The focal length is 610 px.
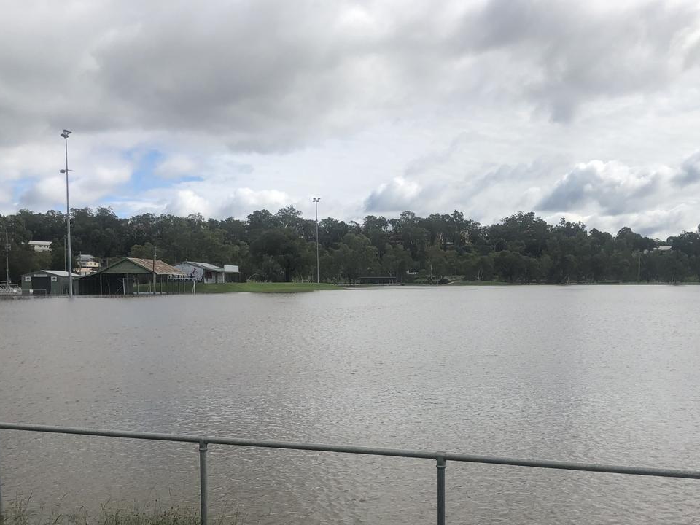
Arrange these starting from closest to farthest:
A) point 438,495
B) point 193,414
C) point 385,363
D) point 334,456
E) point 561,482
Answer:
point 438,495 → point 561,482 → point 334,456 → point 193,414 → point 385,363

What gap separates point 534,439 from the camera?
11.2 metres

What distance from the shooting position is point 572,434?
11.4m

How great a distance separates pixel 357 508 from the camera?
831 cm

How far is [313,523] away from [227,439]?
124 inches

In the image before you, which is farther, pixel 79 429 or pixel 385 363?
pixel 385 363

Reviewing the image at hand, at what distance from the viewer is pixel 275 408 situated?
14.1 metres

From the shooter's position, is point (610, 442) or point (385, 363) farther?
point (385, 363)

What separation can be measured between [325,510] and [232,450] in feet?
11.2

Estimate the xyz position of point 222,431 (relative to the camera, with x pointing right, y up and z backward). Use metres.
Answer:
(-2.51, -3.34, -12.16)

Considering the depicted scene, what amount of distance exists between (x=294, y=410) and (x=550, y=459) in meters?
6.20

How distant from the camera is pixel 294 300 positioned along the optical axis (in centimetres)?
6452

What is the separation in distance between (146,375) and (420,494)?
41.2 feet

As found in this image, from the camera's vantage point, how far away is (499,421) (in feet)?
41.1

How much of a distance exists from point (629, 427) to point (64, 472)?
10.4m

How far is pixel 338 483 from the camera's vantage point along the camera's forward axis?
9.42 m

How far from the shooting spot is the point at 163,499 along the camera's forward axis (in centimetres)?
859

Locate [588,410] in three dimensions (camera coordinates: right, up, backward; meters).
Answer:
(5.38, -3.36, -13.38)

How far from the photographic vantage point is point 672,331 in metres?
30.3

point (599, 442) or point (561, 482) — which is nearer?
point (561, 482)

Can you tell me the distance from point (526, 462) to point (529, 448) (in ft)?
21.5

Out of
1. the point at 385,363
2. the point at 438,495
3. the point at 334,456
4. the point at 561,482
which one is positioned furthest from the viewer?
the point at 385,363

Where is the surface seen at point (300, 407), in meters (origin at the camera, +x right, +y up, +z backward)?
(-1.13, -3.39, -14.19)
